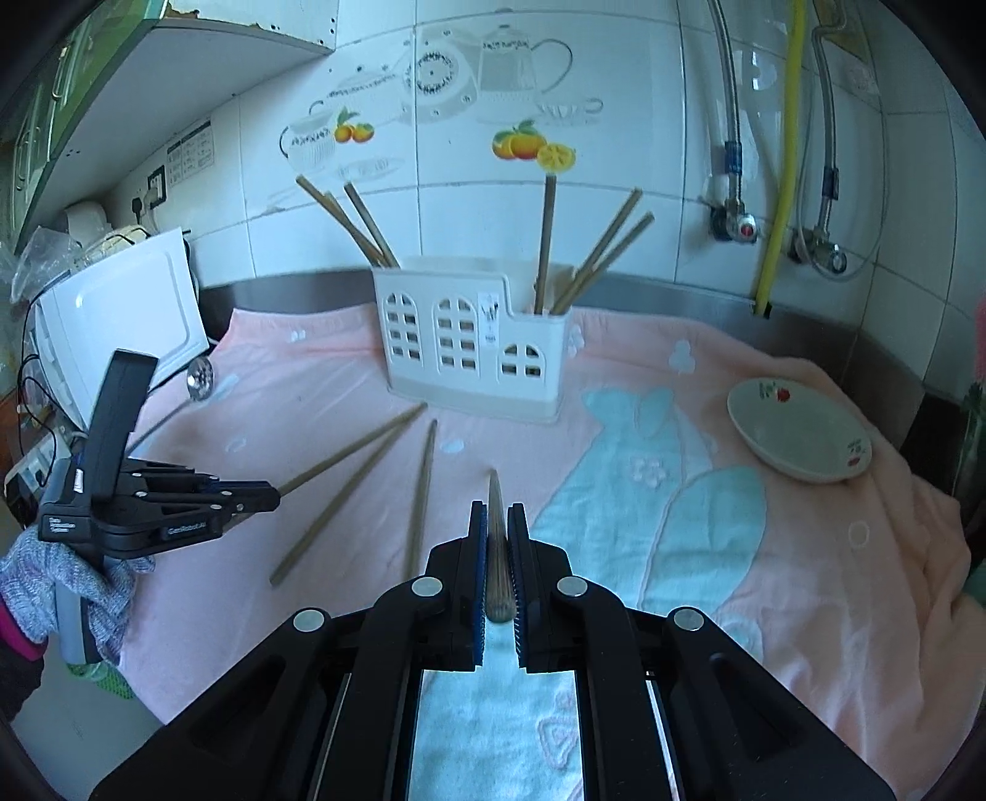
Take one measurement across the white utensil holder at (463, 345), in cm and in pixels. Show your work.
Real size ≈ 16.0 cm
Opposite edges: (461, 411), (473, 258)
Apparent size = sqrt((473 - 461)^2 + (411 - 258)^2) = 153 px
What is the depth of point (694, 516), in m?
0.259
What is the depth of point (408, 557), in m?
0.240
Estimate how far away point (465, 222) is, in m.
0.437
